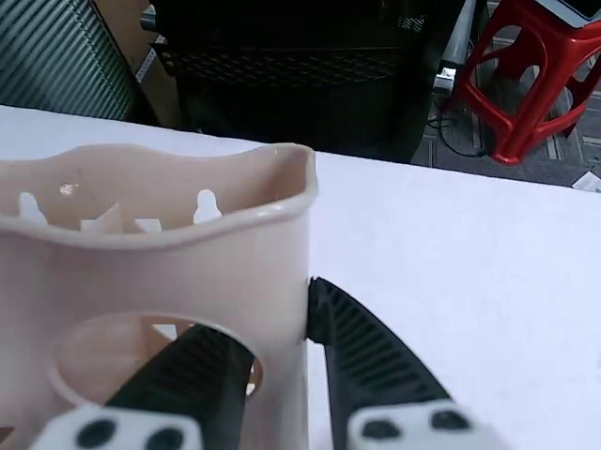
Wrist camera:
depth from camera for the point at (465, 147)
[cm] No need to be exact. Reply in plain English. Looks like 138 cm.
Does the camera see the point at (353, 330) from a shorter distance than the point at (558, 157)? Yep.
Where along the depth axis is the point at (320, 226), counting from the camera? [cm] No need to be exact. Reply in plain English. It's about 36 cm away.
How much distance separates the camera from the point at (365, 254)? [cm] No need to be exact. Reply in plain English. That's 35 cm.
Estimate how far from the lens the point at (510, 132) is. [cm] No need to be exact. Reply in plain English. Estimated at 125 cm.
